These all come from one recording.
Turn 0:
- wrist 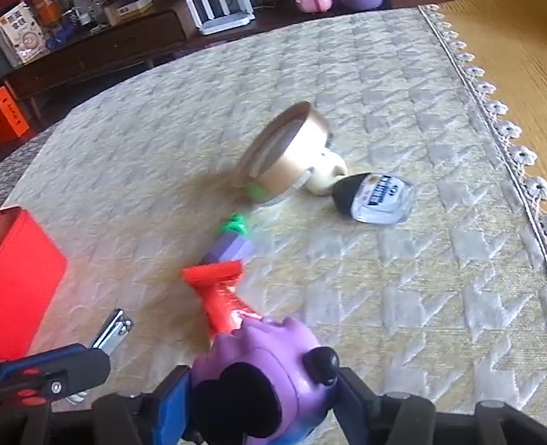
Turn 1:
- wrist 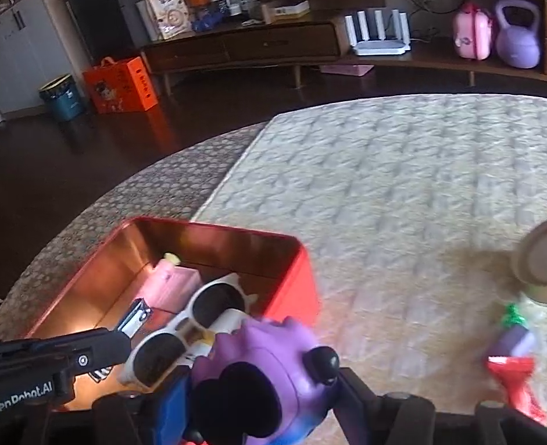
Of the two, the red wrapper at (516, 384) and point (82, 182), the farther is point (82, 182).
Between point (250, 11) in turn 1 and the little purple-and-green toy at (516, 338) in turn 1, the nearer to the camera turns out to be the little purple-and-green toy at (516, 338) in turn 1.
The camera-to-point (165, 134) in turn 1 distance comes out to 1973 mm.
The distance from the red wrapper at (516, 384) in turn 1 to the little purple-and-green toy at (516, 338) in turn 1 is 39 mm.
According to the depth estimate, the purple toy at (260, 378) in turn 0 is 114 mm from the camera.
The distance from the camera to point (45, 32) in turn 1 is 2483 mm.
